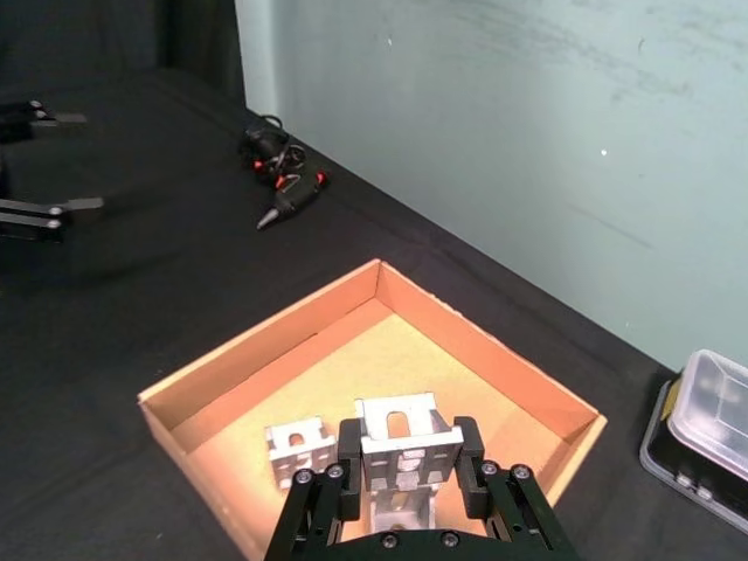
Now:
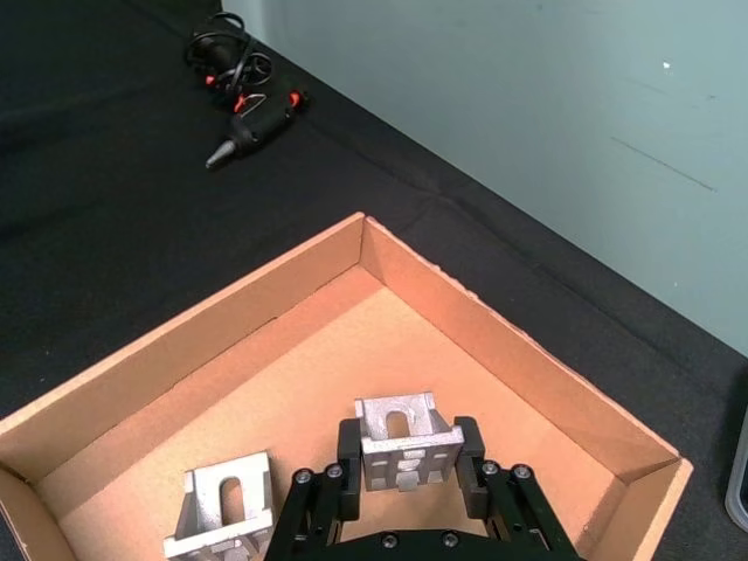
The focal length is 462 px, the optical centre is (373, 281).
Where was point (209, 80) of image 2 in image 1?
[257, 164]
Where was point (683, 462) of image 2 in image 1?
[600, 417]
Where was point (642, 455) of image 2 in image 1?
[578, 419]
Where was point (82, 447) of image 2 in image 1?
[191, 414]
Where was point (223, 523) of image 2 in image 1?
[293, 460]
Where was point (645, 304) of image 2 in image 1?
[587, 326]
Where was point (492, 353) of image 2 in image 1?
[472, 356]
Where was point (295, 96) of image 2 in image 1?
[320, 176]
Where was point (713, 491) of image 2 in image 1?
[632, 448]
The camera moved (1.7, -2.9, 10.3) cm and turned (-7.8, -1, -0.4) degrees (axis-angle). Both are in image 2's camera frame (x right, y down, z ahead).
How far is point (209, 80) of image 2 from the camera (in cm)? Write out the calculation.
Match in image 1: (257, 164)
Lens distortion: small
Corrected for the turn = (257, 164) rotated by (7.8, 1, 0.4) degrees = (262, 94)
Parallax in x = 262 - 209 = 53 px
Pixels from centre = 262 - 373 = -111 px
Depth = (focal length * move right - pixels from centre * move ahead) / parallax = (462 * 1.7 - (-111) * 10.3) / 53 = (785.4 - (-1143.3)) / 53 = 1928.7 / 53 = 36.4 cm
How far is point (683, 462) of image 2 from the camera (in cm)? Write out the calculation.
Match in image 1: (600, 417)
Lens distortion: small
Corrected for the turn = (600, 417) rotated by (7.8, 1, 0.4) degrees = (602, 353)
Parallax in y = 353 - 462 = -109 px
Pixels from centre = 353 - 281 = 72 px
Depth = (focal length * move down - pixels from centre * move ahead) / parallax = (462 * (-2.9) - 72 * 10.3) / (-109) = (-1339.8 - 741.6) / (-109) = -2081.4 / (-109) = 19.1 cm
